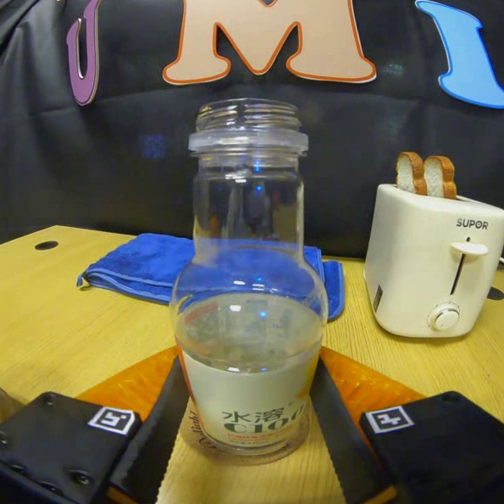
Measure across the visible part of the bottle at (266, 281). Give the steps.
True span ≈ 5.4 cm
Edges: (181, 272), (324, 288)
Span in the image = √((324 - 181)² + (288 - 272)²) = 144 px
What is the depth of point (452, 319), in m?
0.195
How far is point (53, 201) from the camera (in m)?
0.579
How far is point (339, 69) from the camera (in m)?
0.354
